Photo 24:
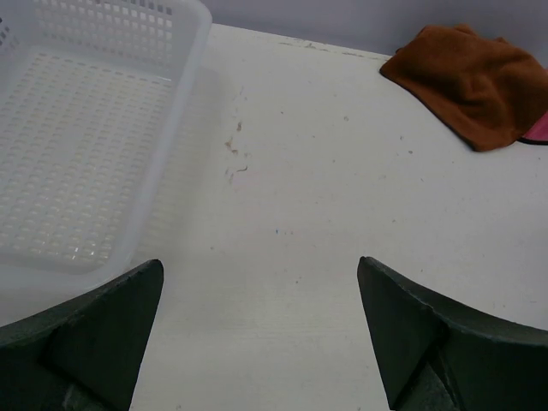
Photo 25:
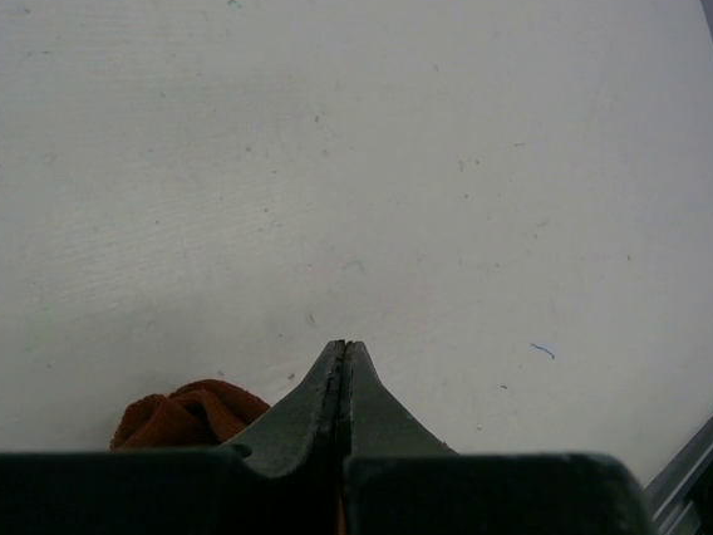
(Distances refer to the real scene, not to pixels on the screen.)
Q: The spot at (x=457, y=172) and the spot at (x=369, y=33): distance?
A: ~9.9 cm.
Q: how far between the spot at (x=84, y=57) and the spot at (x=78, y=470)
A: ~22.4 cm.
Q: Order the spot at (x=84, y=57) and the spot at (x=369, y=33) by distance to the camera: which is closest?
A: The spot at (x=84, y=57).
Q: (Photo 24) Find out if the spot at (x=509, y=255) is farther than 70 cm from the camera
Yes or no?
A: No.
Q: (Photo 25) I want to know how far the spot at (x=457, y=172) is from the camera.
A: ~30.7 cm.
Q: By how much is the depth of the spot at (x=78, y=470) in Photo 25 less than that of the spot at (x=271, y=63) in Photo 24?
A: 47.7 cm.
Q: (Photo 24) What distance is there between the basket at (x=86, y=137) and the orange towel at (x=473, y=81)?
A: ~57.4 cm.
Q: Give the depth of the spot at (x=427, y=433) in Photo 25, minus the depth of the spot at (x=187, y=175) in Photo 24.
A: -31.9 cm.
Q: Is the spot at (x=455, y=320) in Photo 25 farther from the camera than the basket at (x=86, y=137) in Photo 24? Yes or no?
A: No.
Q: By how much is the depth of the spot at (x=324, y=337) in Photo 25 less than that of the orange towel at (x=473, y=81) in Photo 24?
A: 29.2 cm.
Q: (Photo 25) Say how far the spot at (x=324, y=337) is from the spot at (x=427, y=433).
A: ~16.7 cm.
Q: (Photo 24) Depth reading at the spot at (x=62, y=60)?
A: ~42.6 cm.
